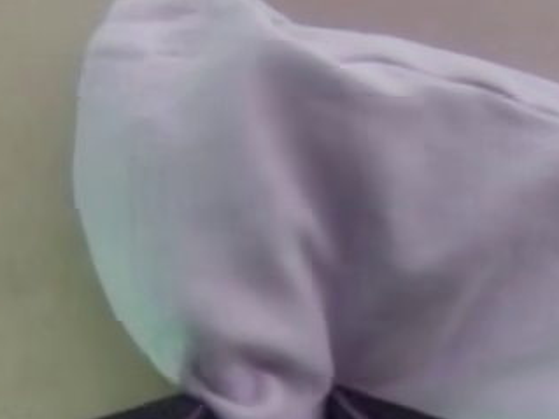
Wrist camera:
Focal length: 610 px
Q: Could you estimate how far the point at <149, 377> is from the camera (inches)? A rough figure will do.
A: Roughly 5 in from the viewpoint.
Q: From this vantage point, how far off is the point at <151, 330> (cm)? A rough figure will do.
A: The depth is 11 cm.
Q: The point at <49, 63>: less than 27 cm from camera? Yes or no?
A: yes
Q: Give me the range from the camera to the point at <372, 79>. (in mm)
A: 119 mm from the camera.
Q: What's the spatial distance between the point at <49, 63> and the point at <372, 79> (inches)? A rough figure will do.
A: Looks like 3 in.
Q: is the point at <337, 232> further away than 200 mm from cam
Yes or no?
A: no
